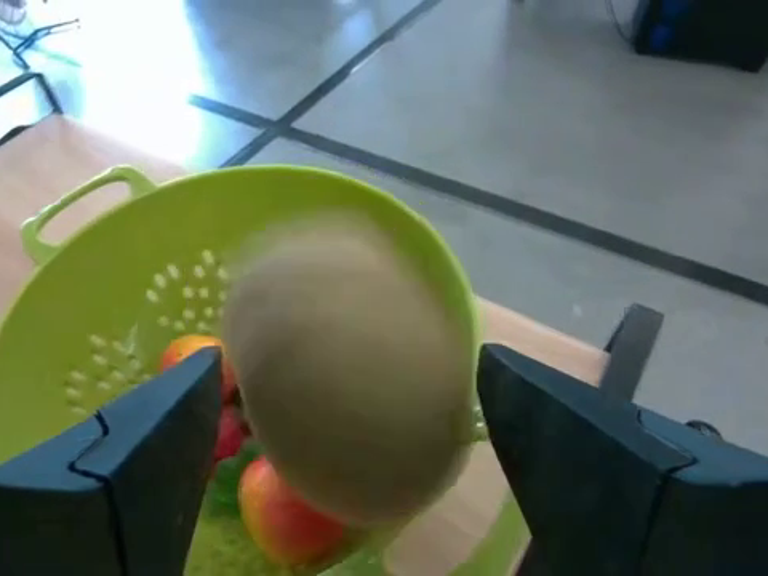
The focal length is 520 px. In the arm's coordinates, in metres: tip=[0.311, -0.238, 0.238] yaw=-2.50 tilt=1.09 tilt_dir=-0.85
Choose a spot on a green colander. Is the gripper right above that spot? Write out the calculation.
Green colander: at (125, 306)
Where the gripper would land: (386, 529)
Offset right in the image ≈ -0.093 m
Offset up in the image ≈ 0.072 m
Image right, in the arm's axes = (cos(yaw), sin(yaw)) = (cos(-2.50), sin(-2.50)) = (-0.801, -0.598)
Image up, in the arm's axes = (-sin(yaw), cos(yaw)) = (0.598, -0.801)
Move = offset right · image right + offset up · image up = -0.093 · (-0.801, -0.598) + 0.072 · (0.598, -0.801) = (0.118, -0.002) m
Target = tip + move = (0.311, -0.238) + (0.118, -0.002) = (0.429, -0.240) m
Length of the move = √(0.118² + (-0.002)²) = 0.118 m
Lined up (within 0.02 m)? 0.118 ≥ 0.02, so no
